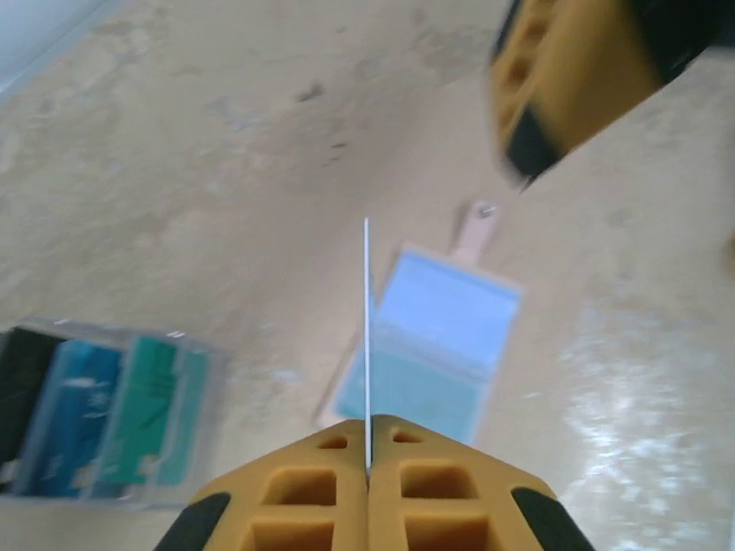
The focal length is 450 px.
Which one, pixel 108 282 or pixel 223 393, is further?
pixel 108 282

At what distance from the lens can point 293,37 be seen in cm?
48.5

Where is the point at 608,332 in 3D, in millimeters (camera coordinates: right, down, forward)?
(187, 45, 339)

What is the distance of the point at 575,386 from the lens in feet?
1.053

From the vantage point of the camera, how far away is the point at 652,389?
0.320 meters

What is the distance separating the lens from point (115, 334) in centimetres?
31.0

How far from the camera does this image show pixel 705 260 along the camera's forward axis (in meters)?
0.365

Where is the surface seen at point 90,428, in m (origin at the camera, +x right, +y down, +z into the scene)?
(-0.163, 0.093, 0.265)

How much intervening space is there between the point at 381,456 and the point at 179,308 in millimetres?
312

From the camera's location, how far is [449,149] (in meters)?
0.416

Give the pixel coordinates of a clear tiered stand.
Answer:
[103, 416]

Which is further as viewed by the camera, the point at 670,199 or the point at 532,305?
the point at 670,199

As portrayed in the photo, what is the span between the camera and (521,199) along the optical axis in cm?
39.1

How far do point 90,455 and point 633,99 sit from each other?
32.3cm

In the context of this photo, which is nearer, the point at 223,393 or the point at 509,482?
the point at 509,482

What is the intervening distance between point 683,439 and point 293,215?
1.099 ft

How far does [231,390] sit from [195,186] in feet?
0.617

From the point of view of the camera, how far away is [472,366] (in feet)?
1.059
